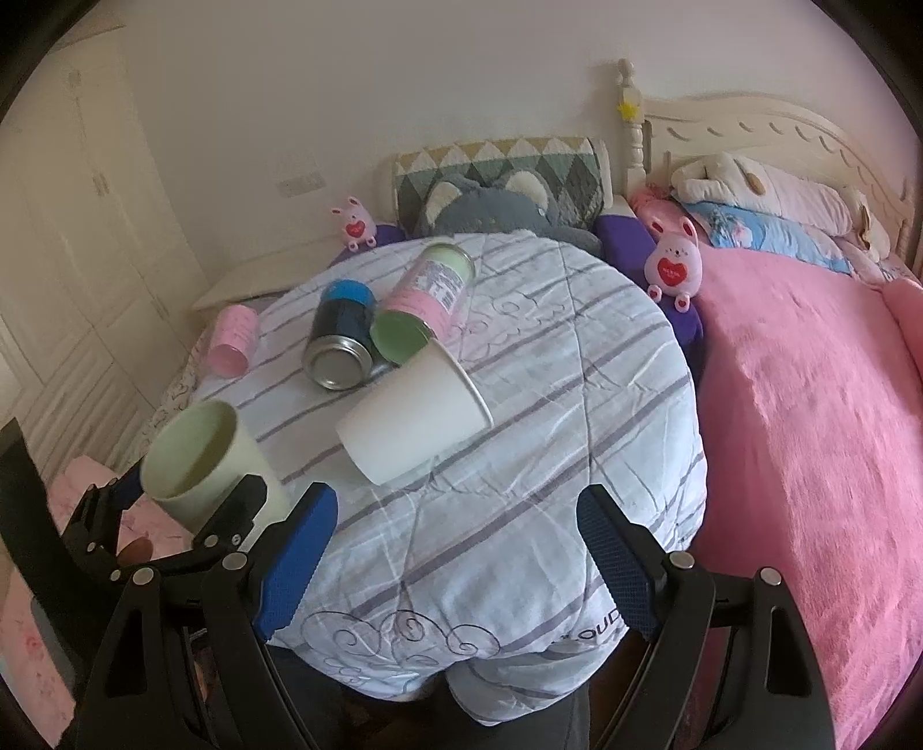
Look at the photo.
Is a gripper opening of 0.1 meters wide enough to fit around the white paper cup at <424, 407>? yes
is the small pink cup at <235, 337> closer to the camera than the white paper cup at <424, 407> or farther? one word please farther
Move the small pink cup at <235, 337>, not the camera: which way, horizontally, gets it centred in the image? right
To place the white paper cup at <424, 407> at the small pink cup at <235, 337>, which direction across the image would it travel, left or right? left
